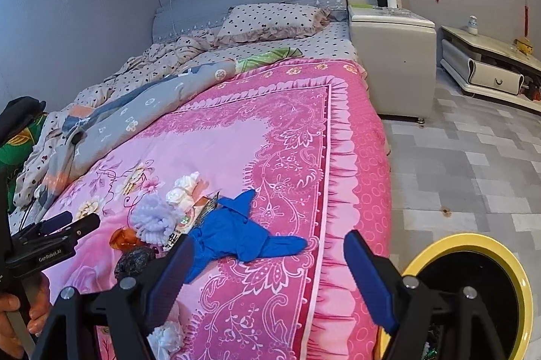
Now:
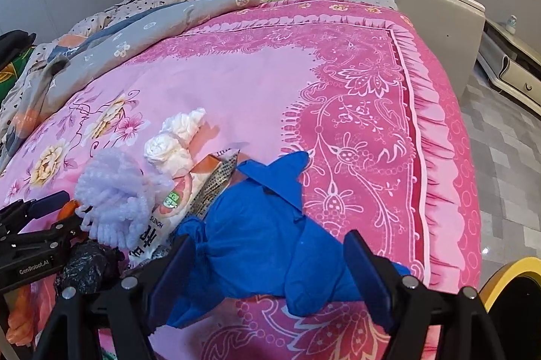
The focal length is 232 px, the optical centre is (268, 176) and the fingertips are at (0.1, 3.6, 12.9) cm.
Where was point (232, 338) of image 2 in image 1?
[216, 283]
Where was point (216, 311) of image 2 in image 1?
[208, 269]
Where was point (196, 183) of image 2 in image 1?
[197, 211]
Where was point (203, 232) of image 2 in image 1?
[201, 232]
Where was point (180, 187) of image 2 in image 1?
[189, 214]
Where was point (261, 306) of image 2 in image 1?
[229, 264]
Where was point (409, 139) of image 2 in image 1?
[320, 170]
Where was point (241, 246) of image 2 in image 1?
[216, 233]
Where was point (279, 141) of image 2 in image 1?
[241, 185]
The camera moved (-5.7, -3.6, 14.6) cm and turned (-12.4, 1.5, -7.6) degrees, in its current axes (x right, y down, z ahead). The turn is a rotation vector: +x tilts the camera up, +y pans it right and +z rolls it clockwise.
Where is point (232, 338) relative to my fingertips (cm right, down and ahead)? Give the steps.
In image 1: (216, 283)
Lens distortion: too large to triangulate
Depth ≈ 11.0 cm
Right of the camera ≈ -2.1 cm
Down from the camera ≈ 9.5 cm
From the fingertips = (right, down, depth) - fingertips = (-2.1, 9.5, 11.0) - (0.1, 3.6, 12.9) = (-2.2, 5.9, -1.9) cm
Between the fingers? no
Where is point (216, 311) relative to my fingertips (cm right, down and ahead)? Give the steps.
In image 1: (208, 269)
Lens distortion: large, but it mostly cancels out here
With the camera's turn undone = (208, 269) rotated by (12.4, -1.5, 7.6) degrees = (197, 207)
Shift in y = 207 - 311 = -104 px
Pixels from centre = 207 - 176 = 31 px
Depth = (focal length × move down - pixels from centre × move ahead) / shift = (232 × (-3.6) - 31 × 14.6) / (-104) = (-835.2 - 452.6) / (-104) = -1287.8 / (-104) = 12.4 cm
Right of the camera ≈ -3.2 cm
Down from the camera ≈ 8.4 cm
From the fingertips = (right, down, depth) - fingertips = (-3.2, 8.4, 12.4) - (0.1, 3.6, 12.9) = (-3.3, 4.8, -0.5) cm
Between the fingers? no
